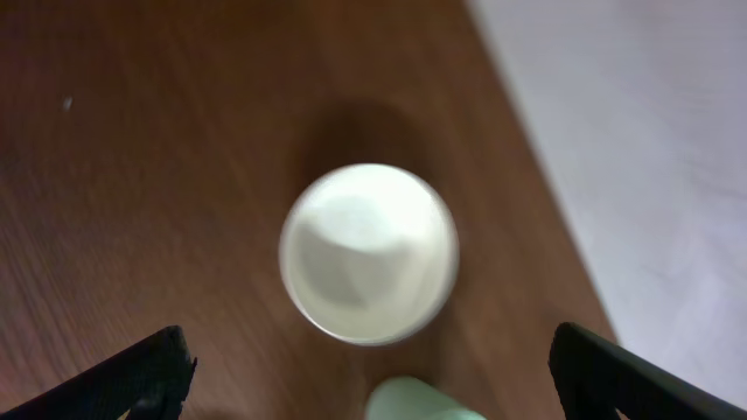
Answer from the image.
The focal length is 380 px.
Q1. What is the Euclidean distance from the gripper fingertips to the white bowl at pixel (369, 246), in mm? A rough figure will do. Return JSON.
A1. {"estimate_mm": 204}

